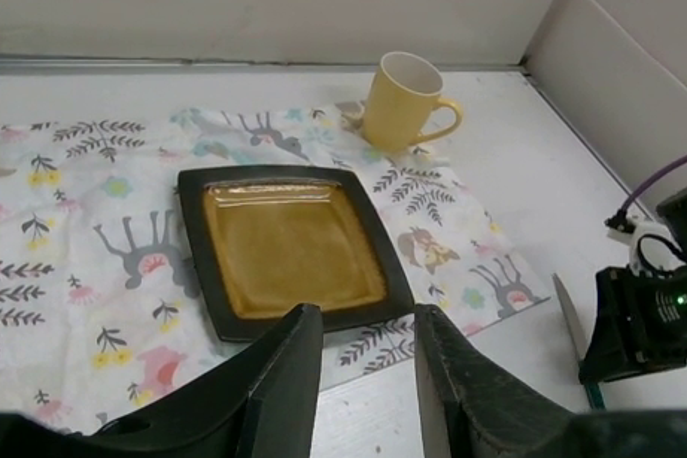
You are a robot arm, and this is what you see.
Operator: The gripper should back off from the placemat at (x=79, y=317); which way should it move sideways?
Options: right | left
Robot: right
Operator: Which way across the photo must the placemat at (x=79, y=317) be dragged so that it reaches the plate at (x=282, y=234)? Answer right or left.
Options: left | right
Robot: right
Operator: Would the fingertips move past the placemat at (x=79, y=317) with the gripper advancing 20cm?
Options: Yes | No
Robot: Yes
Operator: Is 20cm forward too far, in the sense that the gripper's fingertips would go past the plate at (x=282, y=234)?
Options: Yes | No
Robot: No
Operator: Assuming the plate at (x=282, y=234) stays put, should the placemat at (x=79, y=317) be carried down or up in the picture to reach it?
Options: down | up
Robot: up
